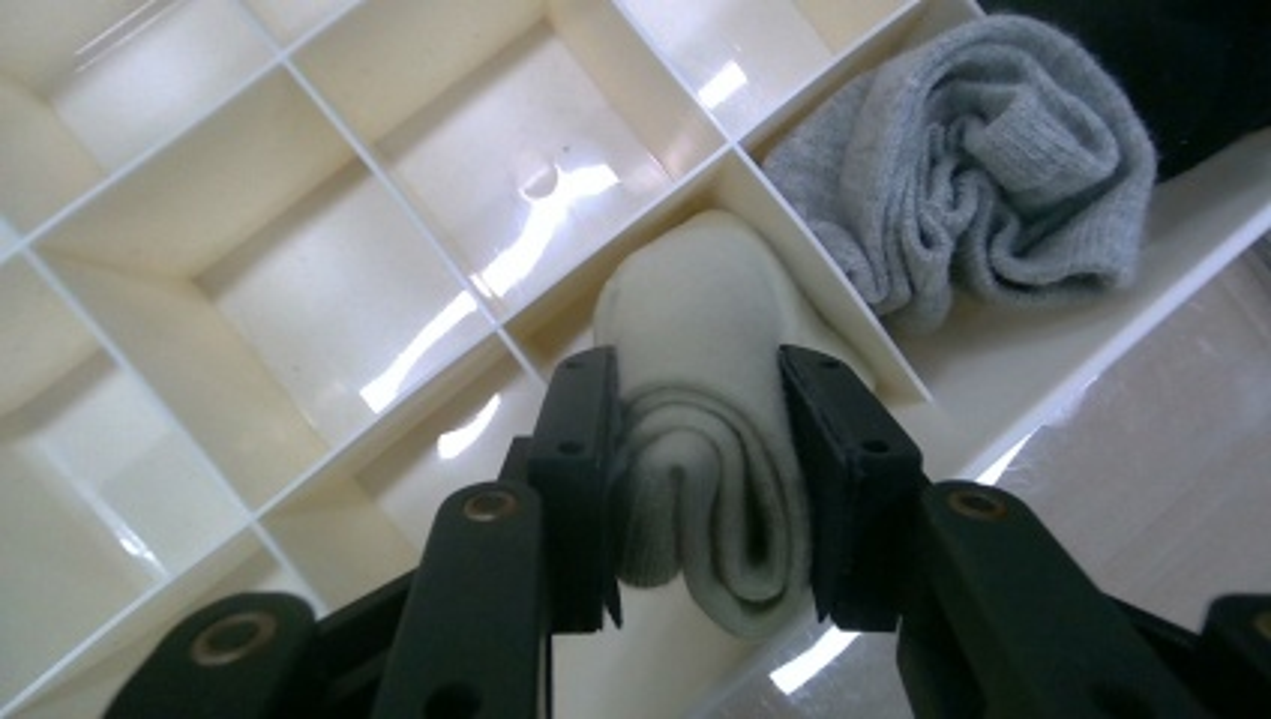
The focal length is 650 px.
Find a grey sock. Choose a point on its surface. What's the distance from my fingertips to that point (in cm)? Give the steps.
Where the fingertips would meet: pixel (692, 402), depth ≈ 11.4 cm
Grey sock: pixel (963, 172), depth ≈ 11.8 cm
Forward = object depth − fingertip depth = 11.8 − 11.4 = 0.4 cm
Right of the fingertips ≈ 5.0 cm
Down from the fingertips ≈ -4.2 cm
Total distance = √(forward² + right² + down²) = √(0.4² + 5.0² + (-4.2)²) = 6.5 cm
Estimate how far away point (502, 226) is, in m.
0.167
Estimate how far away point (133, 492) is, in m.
0.161
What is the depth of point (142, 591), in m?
0.162
